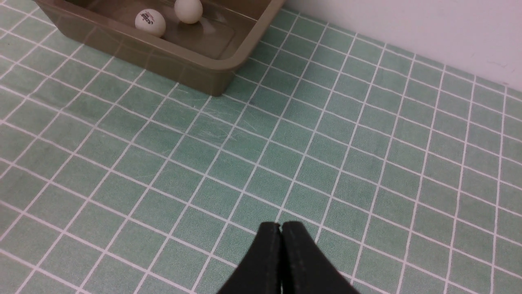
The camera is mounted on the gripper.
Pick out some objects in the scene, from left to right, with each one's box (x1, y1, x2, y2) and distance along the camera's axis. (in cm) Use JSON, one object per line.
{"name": "brown tray", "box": [35, 0, 285, 96], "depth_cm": 43.5}
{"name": "white printed ball", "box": [135, 9, 166, 38], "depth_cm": 49.1}

